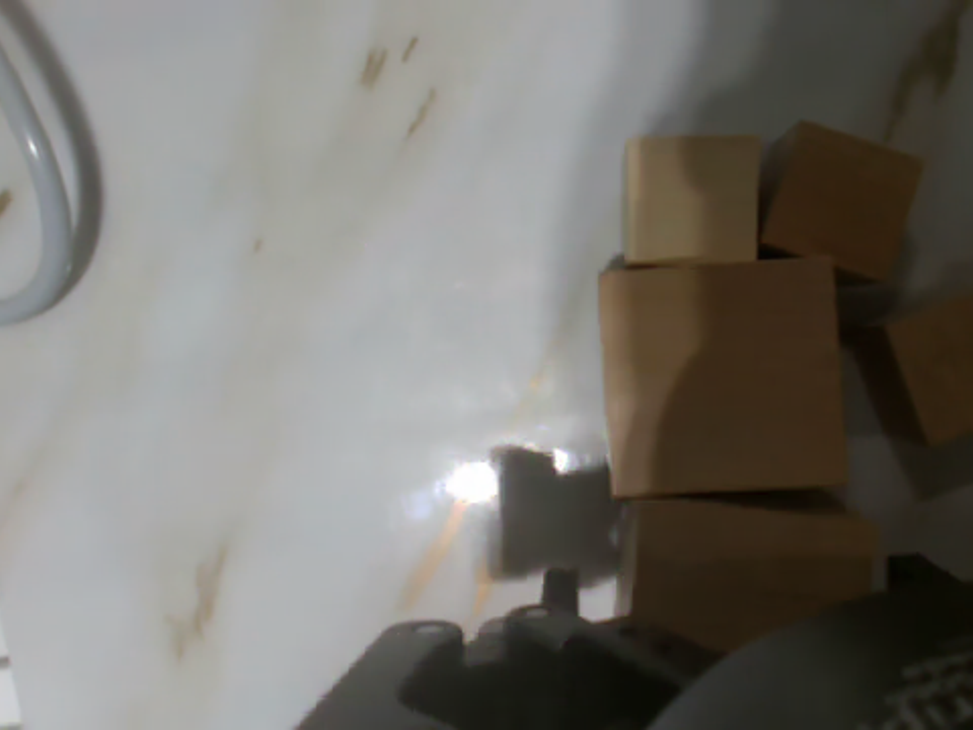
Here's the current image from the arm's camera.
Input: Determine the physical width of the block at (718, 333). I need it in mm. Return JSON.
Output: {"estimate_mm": 52}
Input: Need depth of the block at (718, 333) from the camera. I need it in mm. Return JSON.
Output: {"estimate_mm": 203}
